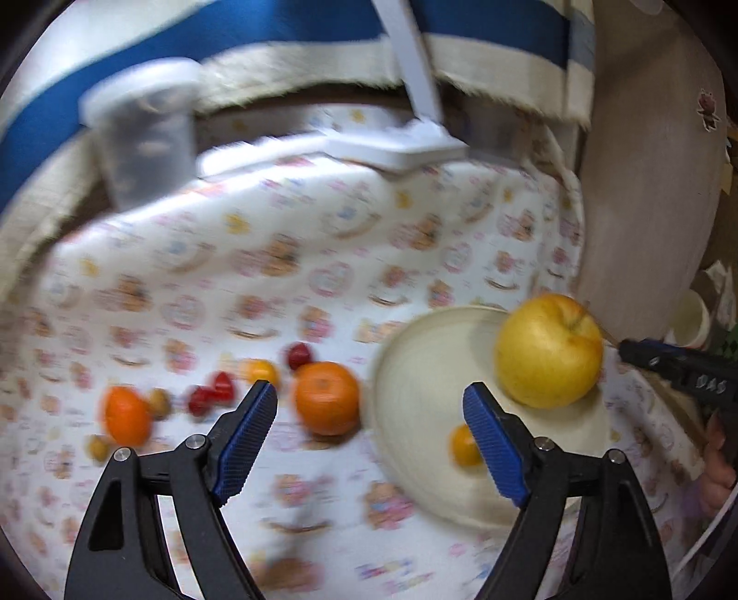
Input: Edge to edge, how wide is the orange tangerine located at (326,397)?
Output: 4.3 centimetres
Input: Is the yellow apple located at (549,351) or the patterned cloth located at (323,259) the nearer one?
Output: the yellow apple
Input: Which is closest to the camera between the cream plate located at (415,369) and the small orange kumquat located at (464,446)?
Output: the small orange kumquat
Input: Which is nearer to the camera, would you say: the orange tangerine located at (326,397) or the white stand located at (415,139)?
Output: the orange tangerine
